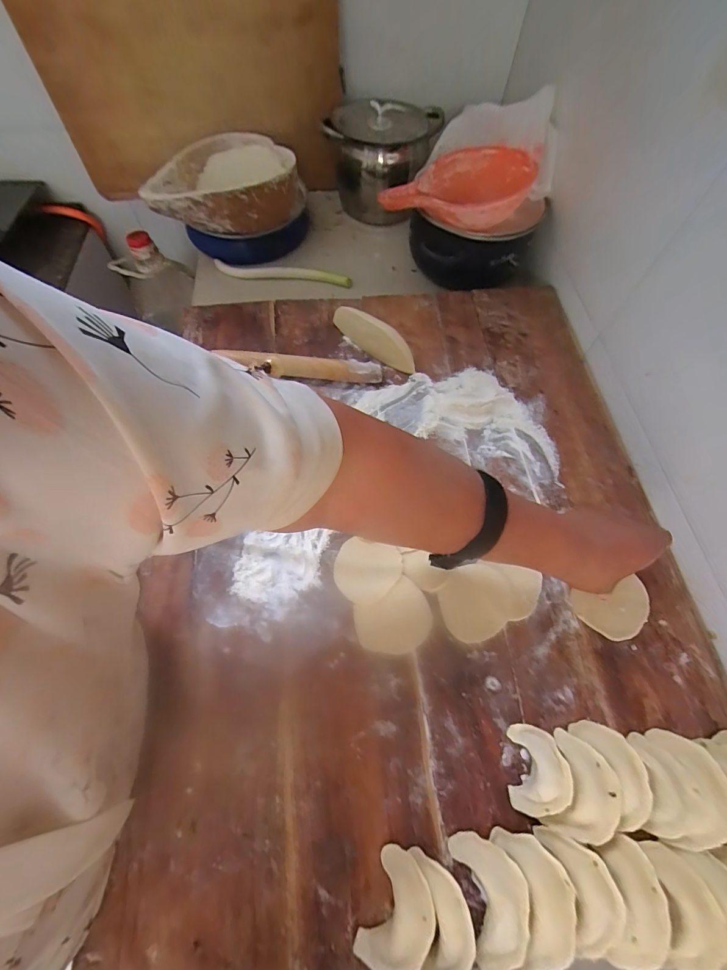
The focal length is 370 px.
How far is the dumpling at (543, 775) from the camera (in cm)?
32.0
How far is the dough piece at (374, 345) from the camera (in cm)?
52.1
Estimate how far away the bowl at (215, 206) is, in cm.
67.0
